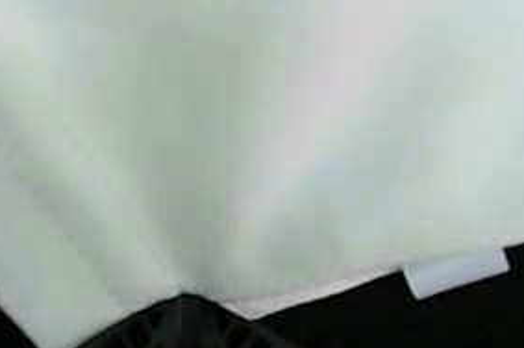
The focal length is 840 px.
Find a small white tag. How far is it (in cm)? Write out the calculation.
Location: (439, 274)
Endpoints: (408, 284), (504, 254)
Size in the image = √((504 - 408)² + (284 - 254)²) = 101 px
Physical size ≈ 1.8 cm
Distance from the camera = focal length · physical size / size in the image = 840 · 1.8 / 101 = 15.0 cm
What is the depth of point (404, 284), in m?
0.153
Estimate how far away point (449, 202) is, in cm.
15.2
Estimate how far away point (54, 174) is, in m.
0.143
